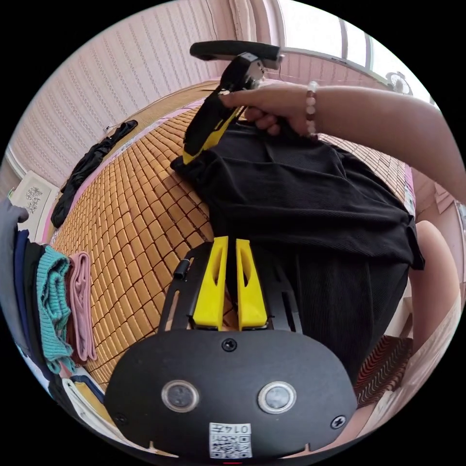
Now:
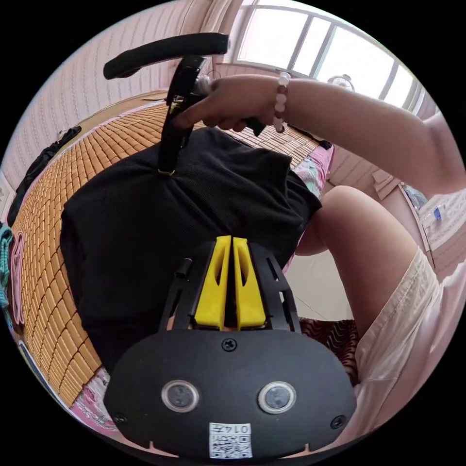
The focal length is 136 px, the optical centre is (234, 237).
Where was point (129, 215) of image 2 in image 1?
[329, 273]
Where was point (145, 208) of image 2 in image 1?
[343, 265]
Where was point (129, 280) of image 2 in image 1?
[334, 336]
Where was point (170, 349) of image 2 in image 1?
on the gripper
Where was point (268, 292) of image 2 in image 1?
on the gripper
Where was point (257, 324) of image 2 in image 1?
on the gripper
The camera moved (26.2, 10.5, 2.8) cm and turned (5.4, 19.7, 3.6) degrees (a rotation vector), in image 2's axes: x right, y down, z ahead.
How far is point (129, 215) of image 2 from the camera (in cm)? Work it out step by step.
Same point in image 1: (329, 273)
Lens distortion: too large to triangulate
Depth: about 18.9 cm
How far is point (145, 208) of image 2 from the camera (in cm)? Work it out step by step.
Same point in image 1: (343, 265)
Lens distortion: too large to triangulate
Depth: about 19.9 cm
